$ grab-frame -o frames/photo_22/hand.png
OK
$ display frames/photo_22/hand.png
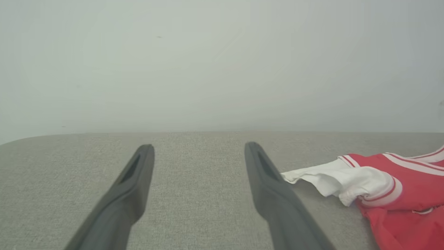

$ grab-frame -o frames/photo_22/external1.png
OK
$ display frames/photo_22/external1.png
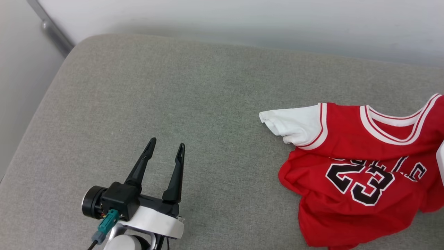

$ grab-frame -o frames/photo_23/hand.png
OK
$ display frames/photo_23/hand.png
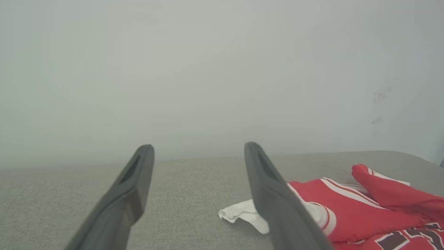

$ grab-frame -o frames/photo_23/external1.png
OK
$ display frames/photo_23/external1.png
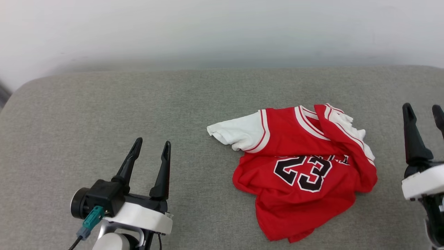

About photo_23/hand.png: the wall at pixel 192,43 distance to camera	53 cm
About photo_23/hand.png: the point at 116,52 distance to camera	49 cm
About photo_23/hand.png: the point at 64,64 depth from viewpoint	46 cm
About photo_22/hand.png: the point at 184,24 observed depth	52 cm
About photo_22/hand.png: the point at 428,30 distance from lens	61 cm
